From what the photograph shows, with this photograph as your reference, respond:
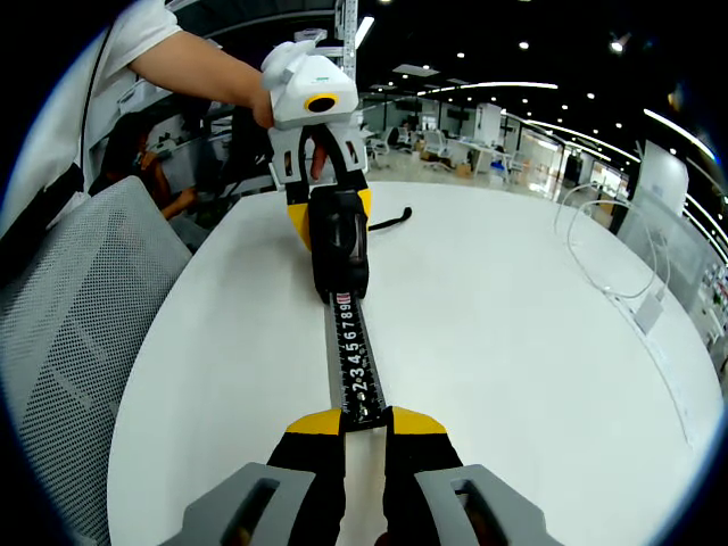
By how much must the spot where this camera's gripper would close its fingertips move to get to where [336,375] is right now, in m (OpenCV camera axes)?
(-0.025, -0.004, 0.026)

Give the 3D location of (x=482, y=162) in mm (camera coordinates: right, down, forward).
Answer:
(2092, -2319, 3592)

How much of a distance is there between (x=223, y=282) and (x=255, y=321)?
0.084 m

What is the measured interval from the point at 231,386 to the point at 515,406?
19.3cm

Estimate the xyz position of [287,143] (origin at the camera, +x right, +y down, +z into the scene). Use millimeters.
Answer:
(-79, -142, 195)

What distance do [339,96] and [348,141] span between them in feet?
0.240

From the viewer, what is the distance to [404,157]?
13.731 feet

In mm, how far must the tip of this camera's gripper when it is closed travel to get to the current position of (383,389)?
19

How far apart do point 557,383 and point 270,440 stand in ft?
0.665

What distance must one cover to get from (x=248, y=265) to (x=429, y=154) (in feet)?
15.529

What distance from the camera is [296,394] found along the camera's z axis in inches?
5.49

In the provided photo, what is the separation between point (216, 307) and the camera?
0.200 m

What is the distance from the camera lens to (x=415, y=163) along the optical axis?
13.025ft

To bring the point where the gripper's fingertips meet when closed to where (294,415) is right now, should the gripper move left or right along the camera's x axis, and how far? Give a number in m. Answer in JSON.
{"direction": "left", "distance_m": 0.049}

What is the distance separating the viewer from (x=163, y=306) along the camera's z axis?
0.644 ft

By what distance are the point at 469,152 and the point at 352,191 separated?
4.614 meters

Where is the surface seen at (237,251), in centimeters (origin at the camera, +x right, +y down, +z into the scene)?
(-17.3, -4.9, 28.2)

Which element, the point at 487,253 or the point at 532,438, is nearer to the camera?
the point at 532,438

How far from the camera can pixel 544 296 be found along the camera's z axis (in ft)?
0.688

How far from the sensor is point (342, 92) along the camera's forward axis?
0.453 ft

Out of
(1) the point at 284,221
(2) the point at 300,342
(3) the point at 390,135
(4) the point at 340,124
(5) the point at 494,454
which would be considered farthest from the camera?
(3) the point at 390,135

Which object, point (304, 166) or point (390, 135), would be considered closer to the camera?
point (304, 166)

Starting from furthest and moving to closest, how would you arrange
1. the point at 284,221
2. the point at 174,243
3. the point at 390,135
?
the point at 390,135 → the point at 284,221 → the point at 174,243

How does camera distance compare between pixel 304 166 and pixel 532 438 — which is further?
pixel 304 166

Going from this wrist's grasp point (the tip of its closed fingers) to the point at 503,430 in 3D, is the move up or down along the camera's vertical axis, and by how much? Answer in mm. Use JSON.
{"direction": "down", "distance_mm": 25}

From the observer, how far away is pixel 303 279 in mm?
237

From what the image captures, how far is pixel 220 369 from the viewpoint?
14.8 cm
